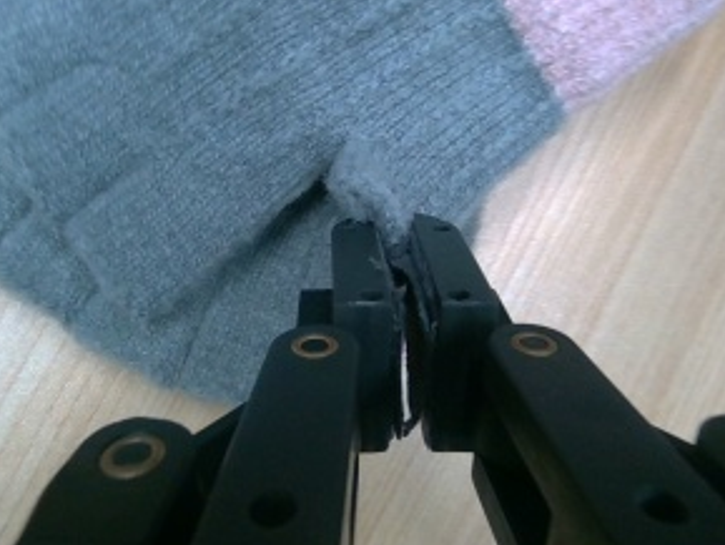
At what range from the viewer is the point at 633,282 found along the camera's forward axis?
0.473ft

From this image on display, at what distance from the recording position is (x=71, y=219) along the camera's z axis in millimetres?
109

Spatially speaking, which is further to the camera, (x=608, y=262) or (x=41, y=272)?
(x=608, y=262)

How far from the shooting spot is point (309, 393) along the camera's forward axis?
0.216 feet

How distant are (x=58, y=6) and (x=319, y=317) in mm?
86

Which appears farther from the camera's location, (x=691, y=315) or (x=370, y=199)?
(x=691, y=315)

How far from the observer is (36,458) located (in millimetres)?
115

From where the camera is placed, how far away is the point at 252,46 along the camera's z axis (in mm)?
110

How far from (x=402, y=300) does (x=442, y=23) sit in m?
0.06

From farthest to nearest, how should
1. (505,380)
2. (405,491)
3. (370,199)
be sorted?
1. (405,491)
2. (370,199)
3. (505,380)

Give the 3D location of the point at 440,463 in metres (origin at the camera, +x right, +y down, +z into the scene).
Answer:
(0.019, 0.046, 0.131)

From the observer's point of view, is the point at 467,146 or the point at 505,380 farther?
the point at 467,146

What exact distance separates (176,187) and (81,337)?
3.8 centimetres

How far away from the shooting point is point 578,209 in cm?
14.3

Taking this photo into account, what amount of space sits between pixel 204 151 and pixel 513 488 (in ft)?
0.28

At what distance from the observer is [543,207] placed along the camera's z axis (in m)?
0.14

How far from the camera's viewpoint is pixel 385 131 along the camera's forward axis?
0.10 metres

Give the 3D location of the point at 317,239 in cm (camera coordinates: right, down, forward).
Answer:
(-0.9, -0.6, 10.3)

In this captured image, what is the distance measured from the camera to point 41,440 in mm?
115

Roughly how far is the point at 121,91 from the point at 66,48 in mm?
15

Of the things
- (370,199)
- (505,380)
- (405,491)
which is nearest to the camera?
(505,380)

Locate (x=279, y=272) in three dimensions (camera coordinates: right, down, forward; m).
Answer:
(-0.016, 0.000, 0.103)

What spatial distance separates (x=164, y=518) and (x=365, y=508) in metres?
0.08
